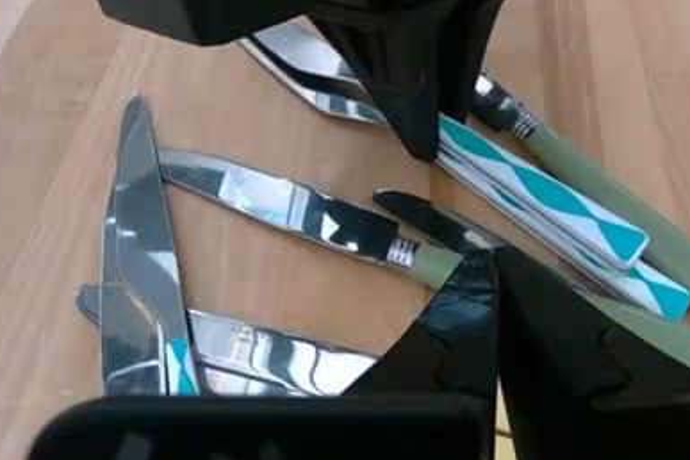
[request] Would turning the camera to the right make the green handle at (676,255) drift toward the edge of the frame?
[reply] no
[request] If the left half of the photo were blacked out, could you still see the green handle?
[reply] yes
